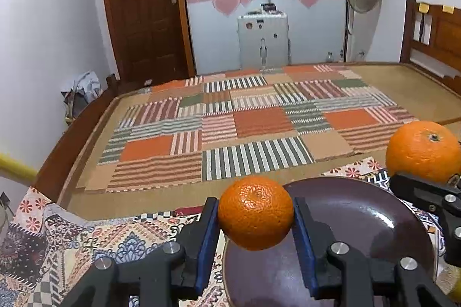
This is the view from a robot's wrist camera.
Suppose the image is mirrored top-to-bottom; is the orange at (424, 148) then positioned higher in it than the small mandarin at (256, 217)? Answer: no
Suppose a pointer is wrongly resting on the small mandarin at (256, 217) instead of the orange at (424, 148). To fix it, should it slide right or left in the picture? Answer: right
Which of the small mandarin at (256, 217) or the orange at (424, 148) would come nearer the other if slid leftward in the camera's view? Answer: the orange
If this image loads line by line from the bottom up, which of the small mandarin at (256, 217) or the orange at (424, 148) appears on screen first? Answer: the small mandarin
